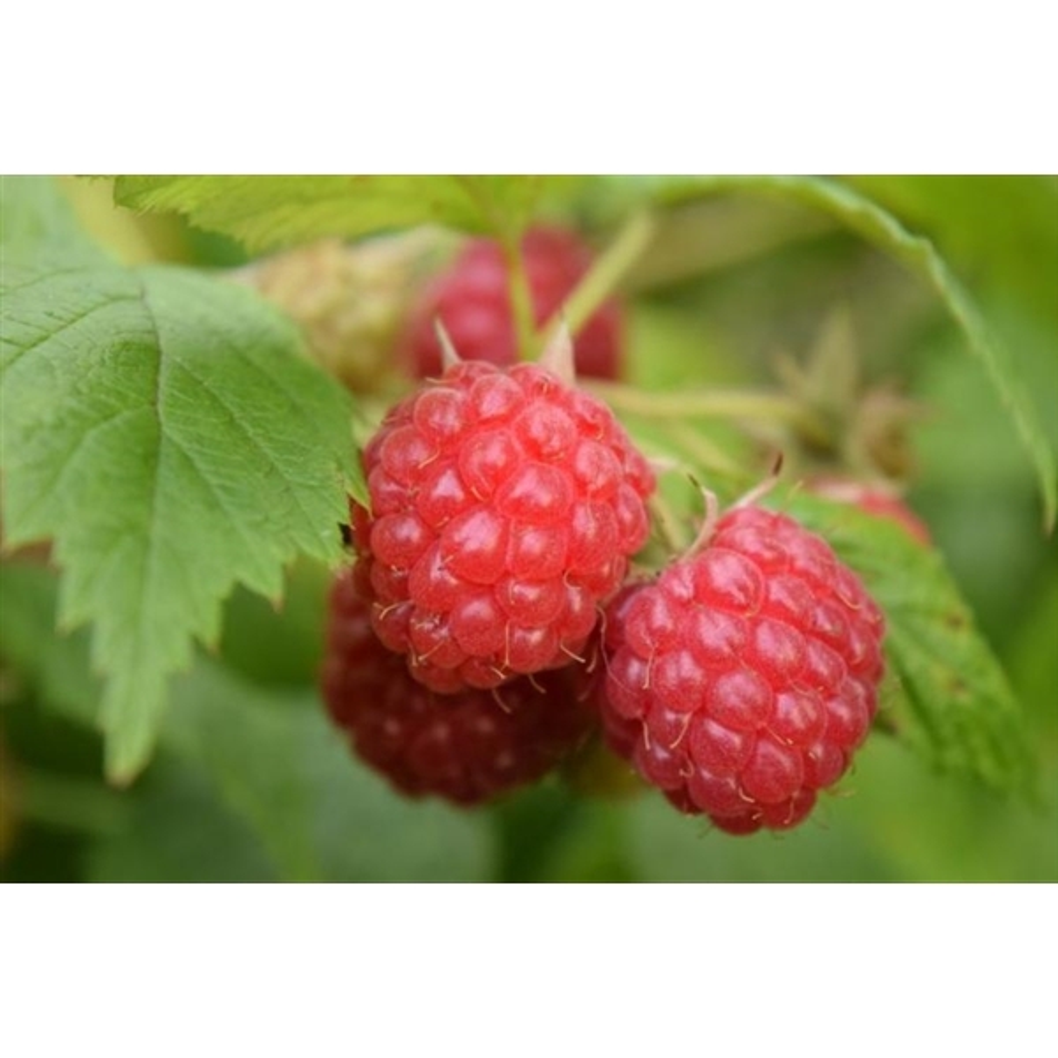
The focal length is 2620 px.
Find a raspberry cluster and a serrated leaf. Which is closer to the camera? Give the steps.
Raspberry cluster: pixel (561, 591), depth ≈ 16.2 cm
Serrated leaf: pixel (334, 205), depth ≈ 18.9 cm
Depths: 16.2 < 18.9
Closer to the camera: raspberry cluster
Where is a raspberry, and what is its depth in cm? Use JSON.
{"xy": [498, 524], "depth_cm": 16.2}
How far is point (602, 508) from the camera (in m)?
0.164
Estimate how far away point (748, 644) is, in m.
0.166
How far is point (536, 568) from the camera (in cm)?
16.1
